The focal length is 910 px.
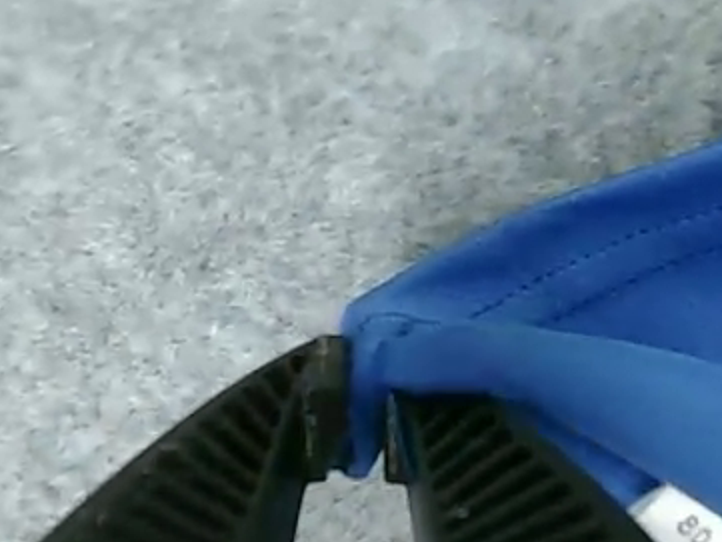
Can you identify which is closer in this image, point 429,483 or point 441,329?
point 429,483

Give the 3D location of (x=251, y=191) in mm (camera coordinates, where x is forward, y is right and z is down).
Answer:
(142, -17, -12)

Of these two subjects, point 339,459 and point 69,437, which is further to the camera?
point 69,437

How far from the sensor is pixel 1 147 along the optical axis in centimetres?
14.0

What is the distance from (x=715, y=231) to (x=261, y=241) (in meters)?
0.069

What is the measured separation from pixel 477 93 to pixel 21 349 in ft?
0.286

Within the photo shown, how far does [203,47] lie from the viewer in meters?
0.132

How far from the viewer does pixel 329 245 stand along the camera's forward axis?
146mm

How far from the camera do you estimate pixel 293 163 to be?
0.458ft

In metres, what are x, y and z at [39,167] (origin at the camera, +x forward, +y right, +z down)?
(0.141, -0.050, -0.016)

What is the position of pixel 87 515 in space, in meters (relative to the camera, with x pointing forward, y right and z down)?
(0.094, -0.027, 0.024)

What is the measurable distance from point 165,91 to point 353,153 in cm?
3.0

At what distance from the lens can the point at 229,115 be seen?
0.448 ft

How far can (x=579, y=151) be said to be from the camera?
137 mm

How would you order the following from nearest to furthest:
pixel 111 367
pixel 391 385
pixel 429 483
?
pixel 429 483 < pixel 391 385 < pixel 111 367

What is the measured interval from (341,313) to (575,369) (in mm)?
42

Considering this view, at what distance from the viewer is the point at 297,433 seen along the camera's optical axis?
0.115 m

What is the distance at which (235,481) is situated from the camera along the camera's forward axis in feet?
0.332

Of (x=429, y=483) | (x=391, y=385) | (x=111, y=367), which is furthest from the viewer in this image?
(x=111, y=367)

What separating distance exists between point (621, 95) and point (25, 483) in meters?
0.124

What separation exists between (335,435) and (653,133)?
0.213 feet

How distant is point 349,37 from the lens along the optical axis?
0.428ft

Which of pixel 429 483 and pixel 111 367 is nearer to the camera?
pixel 429 483
